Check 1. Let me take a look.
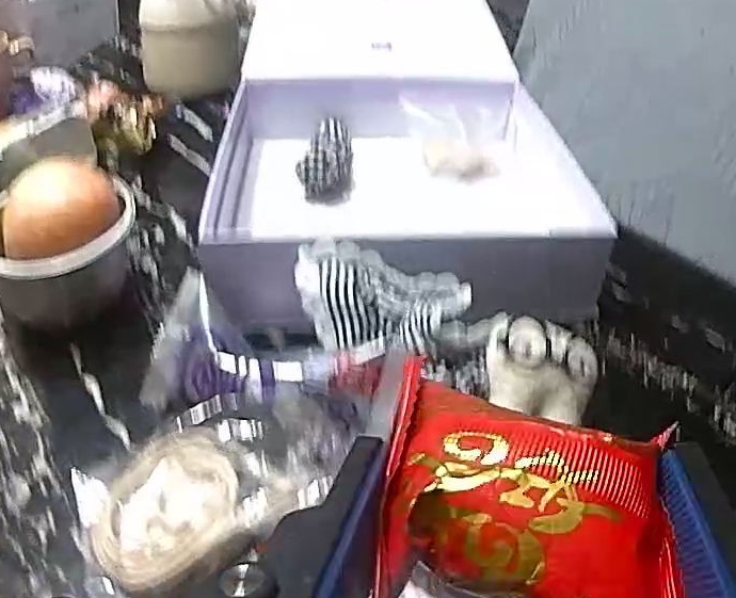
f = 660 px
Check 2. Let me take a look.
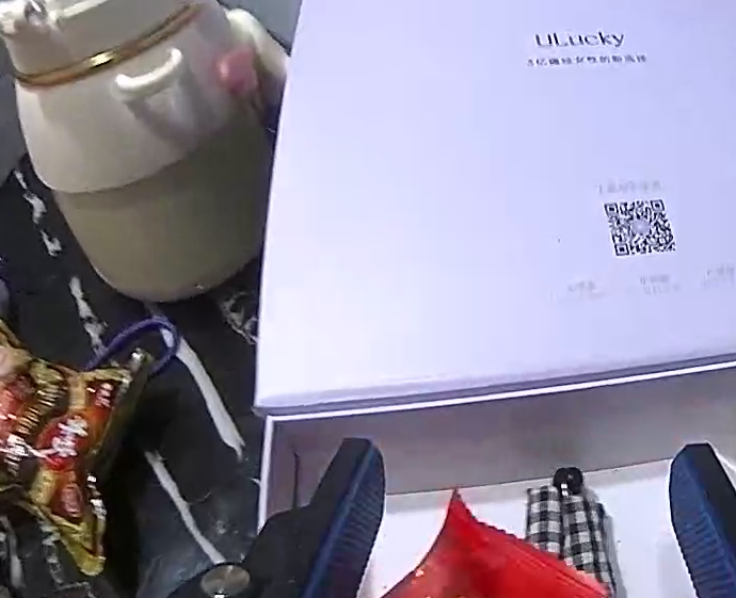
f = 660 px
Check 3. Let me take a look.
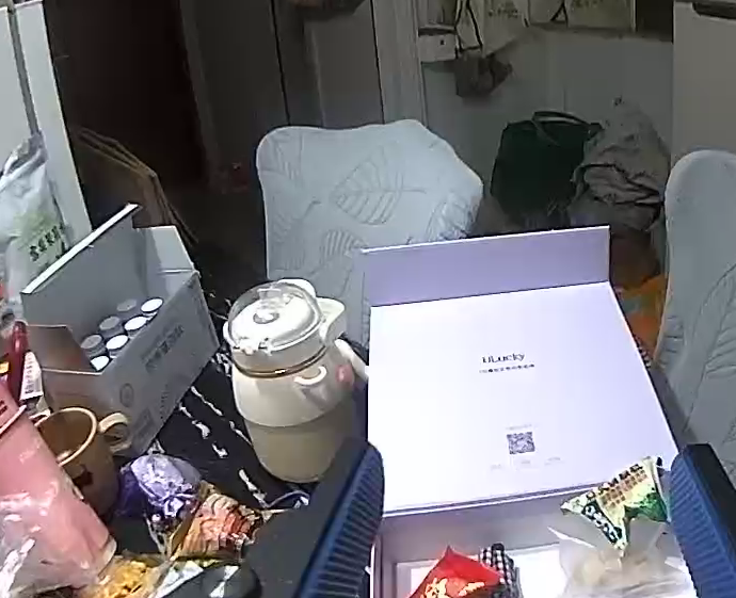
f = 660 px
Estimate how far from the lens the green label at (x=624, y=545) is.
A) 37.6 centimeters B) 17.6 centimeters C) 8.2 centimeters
A)
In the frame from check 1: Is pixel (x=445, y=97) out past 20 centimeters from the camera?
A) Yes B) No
A)
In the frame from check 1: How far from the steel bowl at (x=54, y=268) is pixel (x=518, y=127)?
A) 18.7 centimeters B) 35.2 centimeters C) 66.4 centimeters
B)
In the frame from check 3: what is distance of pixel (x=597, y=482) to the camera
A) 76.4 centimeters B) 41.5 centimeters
B)
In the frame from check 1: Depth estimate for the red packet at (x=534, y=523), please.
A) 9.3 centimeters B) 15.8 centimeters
A)
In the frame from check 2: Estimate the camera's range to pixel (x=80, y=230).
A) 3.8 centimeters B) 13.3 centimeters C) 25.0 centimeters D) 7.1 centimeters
C)
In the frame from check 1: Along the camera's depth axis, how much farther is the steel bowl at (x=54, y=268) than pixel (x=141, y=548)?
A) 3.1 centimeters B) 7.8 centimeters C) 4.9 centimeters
B)
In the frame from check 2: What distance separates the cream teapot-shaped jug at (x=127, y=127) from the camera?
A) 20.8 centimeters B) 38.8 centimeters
A)
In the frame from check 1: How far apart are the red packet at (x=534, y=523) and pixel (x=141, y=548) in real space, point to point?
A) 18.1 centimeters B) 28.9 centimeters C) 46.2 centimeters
A)
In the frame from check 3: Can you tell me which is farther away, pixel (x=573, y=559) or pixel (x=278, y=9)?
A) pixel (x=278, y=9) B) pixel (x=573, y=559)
A)
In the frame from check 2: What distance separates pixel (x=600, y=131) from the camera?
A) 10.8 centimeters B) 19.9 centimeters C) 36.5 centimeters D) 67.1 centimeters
B)
